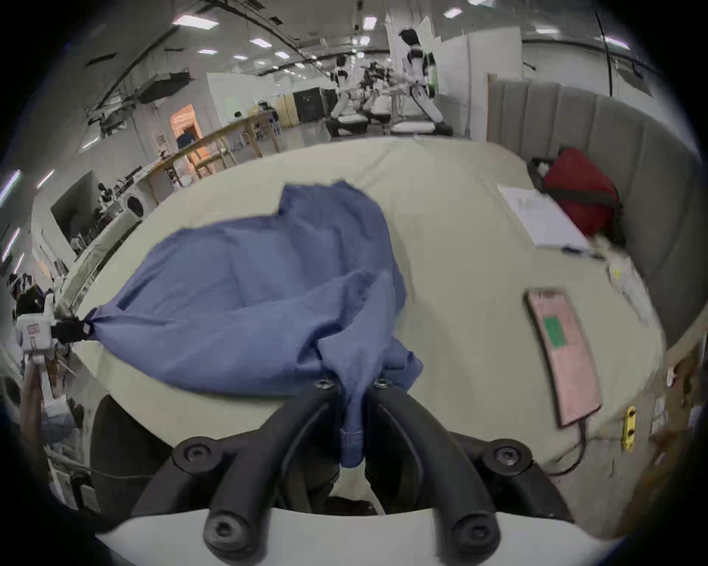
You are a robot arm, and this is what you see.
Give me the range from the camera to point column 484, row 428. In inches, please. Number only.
5

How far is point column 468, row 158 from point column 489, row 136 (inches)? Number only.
17

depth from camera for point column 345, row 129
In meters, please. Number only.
2.91

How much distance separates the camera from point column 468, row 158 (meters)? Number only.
0.54

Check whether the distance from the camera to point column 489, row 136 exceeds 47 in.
no

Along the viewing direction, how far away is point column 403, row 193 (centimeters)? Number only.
39

